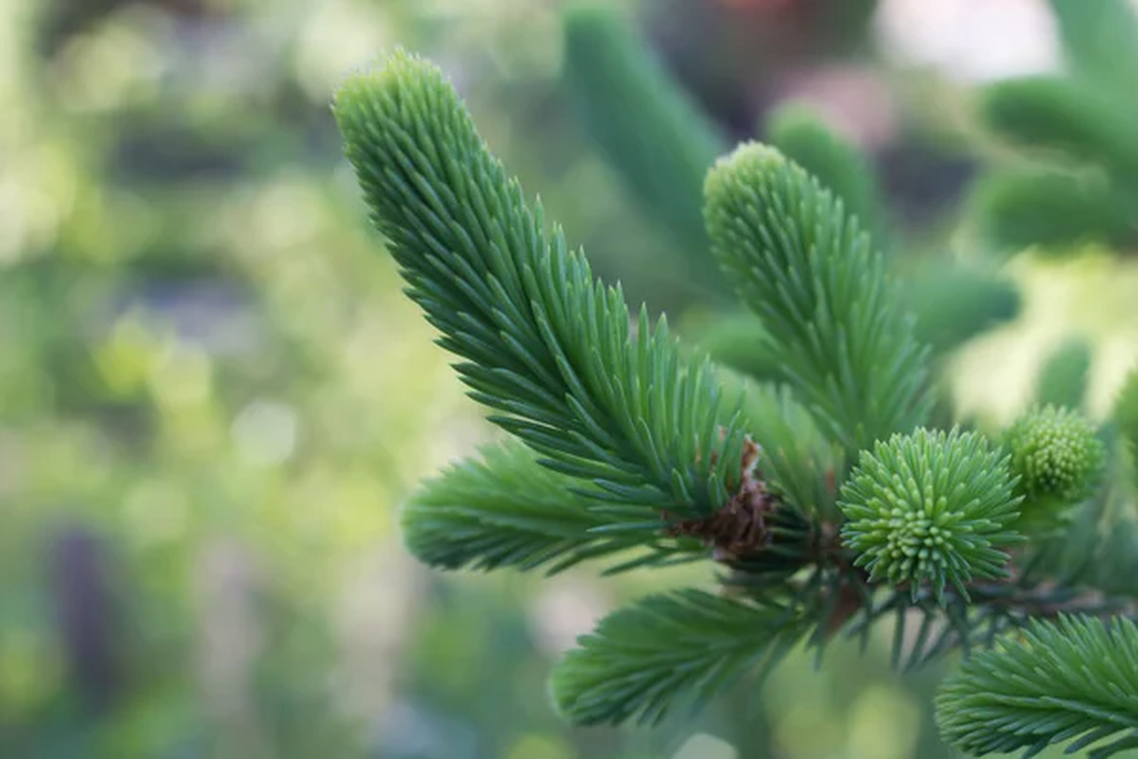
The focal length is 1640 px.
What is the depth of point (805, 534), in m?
0.204
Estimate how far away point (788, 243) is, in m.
0.202
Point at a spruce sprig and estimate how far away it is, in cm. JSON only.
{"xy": [532, 306], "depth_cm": 18.1}
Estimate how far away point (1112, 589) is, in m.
0.222
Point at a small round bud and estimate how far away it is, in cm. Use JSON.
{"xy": [930, 511], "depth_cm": 17.5}
